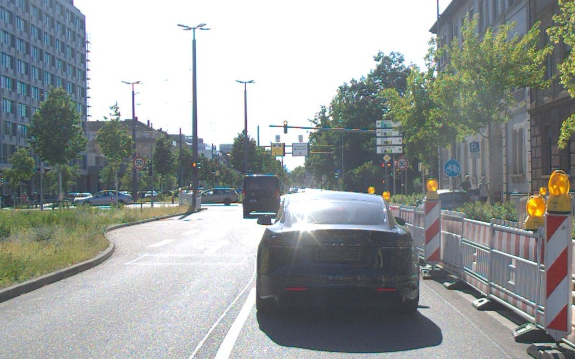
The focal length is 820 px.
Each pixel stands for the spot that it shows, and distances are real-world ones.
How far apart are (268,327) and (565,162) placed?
2417 centimetres

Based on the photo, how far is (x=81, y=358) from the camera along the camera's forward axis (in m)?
7.40

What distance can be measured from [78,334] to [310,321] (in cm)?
252

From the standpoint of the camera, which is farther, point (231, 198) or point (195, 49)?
point (231, 198)

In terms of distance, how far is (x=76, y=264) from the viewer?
47.7 ft

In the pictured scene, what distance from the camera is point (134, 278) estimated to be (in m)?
13.7

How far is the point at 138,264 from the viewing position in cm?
1636

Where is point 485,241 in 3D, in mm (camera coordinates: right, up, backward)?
(2730, -814, -11171)

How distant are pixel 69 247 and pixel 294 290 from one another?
30.5 ft

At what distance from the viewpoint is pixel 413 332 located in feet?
28.5

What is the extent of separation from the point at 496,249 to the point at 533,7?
26013 mm

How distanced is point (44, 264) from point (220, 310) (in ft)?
17.1

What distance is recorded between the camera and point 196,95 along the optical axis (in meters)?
58.2

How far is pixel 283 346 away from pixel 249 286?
4.60 metres

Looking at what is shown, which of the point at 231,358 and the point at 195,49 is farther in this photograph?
the point at 195,49

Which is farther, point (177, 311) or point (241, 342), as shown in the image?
point (177, 311)

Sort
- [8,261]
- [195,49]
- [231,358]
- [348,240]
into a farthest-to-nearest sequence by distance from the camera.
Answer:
[195,49]
[8,261]
[348,240]
[231,358]

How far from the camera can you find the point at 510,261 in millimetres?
9767

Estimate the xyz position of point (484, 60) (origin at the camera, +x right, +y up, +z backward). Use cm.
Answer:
(619, 359, -2552)

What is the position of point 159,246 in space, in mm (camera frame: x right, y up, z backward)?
(-3233, -1629, -21136)

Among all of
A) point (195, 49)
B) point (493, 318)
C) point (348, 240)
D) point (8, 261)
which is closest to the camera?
point (348, 240)

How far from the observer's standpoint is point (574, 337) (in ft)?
24.0

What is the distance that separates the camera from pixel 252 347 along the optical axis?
792 centimetres
